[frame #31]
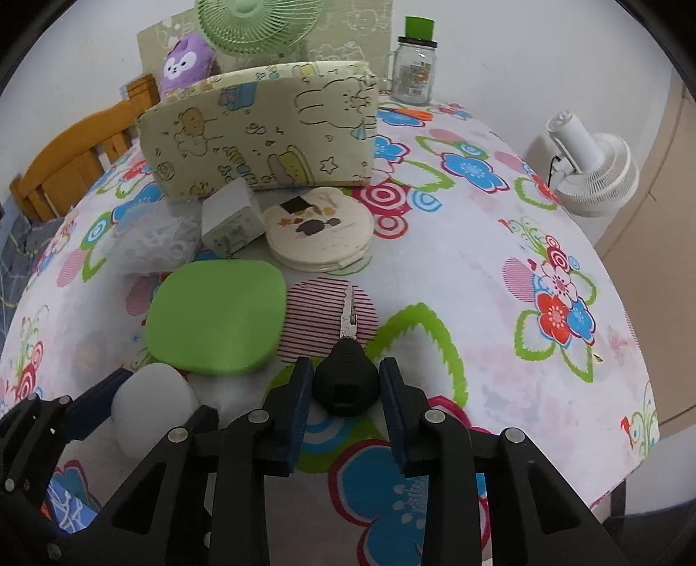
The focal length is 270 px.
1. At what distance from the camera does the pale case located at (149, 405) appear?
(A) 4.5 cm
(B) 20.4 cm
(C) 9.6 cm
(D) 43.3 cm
C
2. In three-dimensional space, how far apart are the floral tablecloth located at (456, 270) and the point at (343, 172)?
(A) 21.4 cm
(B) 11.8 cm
B
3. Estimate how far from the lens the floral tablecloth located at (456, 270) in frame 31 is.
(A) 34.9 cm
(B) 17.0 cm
B
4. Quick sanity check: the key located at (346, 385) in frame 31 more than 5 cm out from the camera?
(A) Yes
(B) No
A
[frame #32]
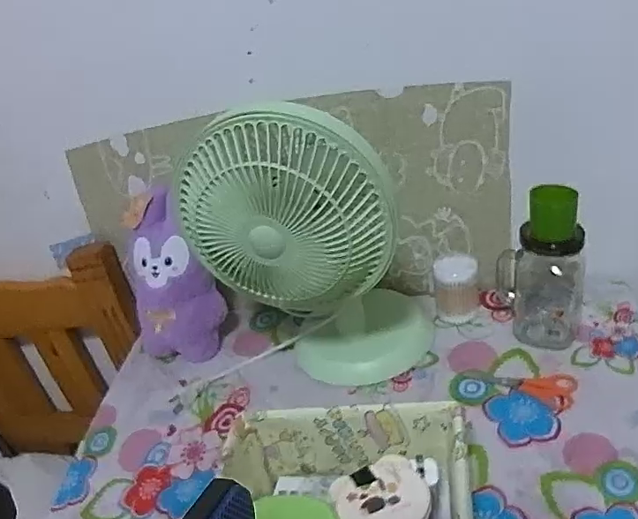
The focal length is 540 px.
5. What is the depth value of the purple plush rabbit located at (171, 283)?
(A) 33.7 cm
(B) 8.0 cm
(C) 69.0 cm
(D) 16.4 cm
C
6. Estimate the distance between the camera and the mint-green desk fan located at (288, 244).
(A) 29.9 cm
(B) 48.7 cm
B
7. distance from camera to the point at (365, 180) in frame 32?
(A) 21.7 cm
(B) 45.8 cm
B
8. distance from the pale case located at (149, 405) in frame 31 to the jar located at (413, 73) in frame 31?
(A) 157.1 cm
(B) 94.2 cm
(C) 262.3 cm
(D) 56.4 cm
D
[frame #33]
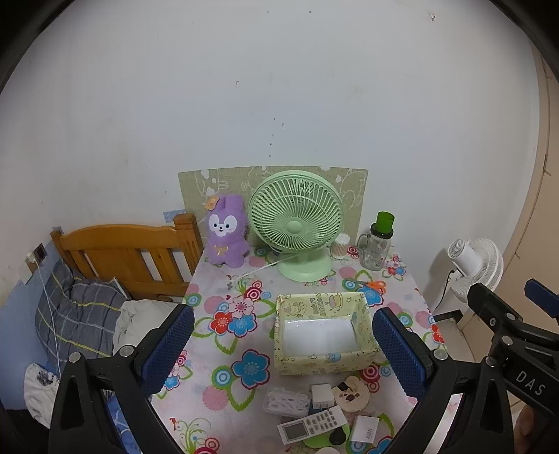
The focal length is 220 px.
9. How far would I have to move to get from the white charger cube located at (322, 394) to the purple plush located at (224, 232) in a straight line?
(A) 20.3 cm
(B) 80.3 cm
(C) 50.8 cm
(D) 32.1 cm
C
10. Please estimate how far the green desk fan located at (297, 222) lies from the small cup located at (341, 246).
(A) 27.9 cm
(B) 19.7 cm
A
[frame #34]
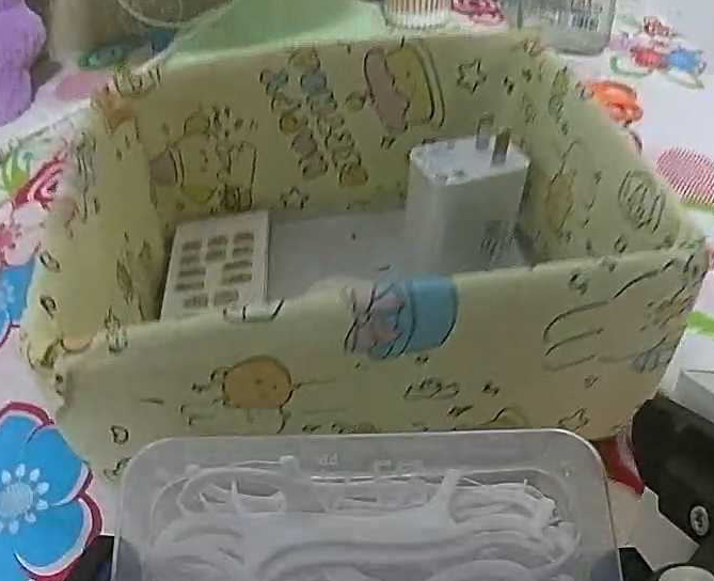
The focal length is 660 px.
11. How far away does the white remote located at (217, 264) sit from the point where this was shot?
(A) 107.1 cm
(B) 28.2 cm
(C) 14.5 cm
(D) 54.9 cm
B
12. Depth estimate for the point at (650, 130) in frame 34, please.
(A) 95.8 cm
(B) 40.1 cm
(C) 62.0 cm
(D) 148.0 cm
B
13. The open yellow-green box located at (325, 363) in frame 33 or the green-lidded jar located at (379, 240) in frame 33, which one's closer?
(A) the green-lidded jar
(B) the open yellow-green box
B
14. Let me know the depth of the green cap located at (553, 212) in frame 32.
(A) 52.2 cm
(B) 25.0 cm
A
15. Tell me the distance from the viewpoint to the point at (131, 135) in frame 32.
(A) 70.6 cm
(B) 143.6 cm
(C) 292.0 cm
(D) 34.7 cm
A
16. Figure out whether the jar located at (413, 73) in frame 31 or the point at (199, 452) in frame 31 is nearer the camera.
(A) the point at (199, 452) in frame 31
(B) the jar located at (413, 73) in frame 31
A
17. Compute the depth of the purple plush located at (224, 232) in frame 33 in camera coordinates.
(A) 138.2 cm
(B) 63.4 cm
B
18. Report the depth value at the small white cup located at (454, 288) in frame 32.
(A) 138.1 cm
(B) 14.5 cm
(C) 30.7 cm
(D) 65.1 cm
D
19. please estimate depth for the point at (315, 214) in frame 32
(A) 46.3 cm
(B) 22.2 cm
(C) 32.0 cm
A
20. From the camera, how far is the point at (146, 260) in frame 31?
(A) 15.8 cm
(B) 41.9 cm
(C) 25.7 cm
A
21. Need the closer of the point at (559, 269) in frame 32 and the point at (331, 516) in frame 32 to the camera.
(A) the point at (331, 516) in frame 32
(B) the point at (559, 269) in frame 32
A
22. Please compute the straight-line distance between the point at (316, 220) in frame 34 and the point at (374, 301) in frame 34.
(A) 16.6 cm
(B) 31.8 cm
A
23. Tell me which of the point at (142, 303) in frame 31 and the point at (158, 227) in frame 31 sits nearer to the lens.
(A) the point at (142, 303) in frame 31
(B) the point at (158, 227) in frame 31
A
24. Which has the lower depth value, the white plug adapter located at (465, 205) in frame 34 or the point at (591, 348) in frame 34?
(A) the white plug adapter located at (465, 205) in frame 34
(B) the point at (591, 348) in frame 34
B
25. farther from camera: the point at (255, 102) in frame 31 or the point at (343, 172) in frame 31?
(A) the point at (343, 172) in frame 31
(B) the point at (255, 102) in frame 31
A
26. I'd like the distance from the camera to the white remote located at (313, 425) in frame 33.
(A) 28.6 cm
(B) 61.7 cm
A
